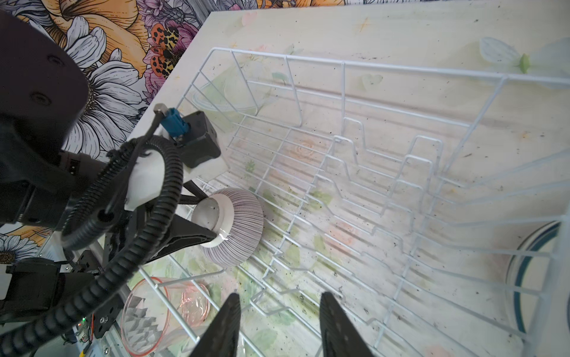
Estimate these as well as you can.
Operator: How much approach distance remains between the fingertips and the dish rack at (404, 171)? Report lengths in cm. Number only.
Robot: 19.6
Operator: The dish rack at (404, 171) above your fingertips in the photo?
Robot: yes
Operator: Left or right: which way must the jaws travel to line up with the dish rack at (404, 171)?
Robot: right
